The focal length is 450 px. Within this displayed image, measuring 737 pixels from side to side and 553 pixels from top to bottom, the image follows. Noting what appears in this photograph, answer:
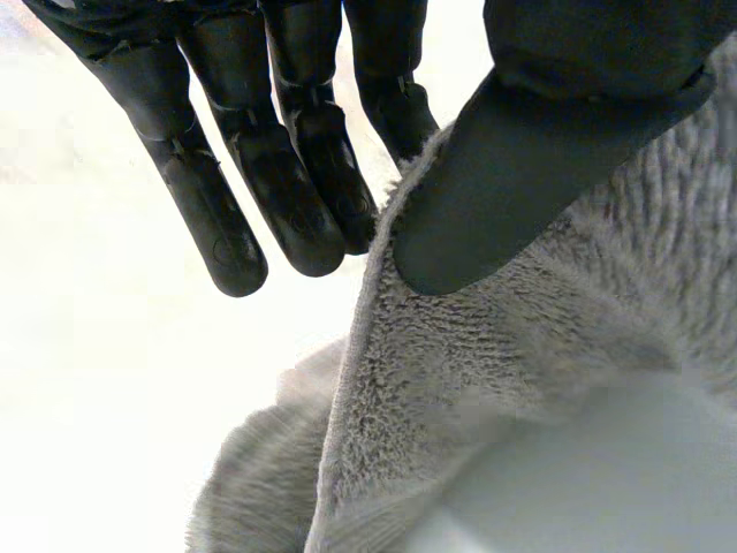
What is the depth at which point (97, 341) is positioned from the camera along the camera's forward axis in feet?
1.842

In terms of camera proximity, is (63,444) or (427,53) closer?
(63,444)

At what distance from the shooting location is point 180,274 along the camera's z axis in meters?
0.581

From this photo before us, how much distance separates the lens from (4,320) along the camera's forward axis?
0.525 meters

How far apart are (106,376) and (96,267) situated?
0.458 feet

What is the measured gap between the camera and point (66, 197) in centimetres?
52.5

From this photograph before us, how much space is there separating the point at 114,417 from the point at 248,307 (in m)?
0.211

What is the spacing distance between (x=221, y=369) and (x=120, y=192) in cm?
25.0

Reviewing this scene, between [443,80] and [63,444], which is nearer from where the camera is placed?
[63,444]

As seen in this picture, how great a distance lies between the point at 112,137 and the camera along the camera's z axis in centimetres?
53.0

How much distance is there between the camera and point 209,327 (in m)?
0.604

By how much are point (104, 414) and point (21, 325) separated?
0.165 metres

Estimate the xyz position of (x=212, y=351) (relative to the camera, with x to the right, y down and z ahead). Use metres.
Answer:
(-0.198, 0.090, 0.567)

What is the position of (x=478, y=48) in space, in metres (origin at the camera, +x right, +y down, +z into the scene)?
(0.161, -0.342, 0.664)

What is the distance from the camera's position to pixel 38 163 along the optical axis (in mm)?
510

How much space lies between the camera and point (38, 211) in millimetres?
518

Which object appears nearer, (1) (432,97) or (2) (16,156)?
(2) (16,156)

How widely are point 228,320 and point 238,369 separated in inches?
5.38

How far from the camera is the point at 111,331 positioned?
565 mm

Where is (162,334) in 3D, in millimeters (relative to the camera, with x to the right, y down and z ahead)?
(-269, 71, 587)

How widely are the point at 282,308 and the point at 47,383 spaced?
0.299 m
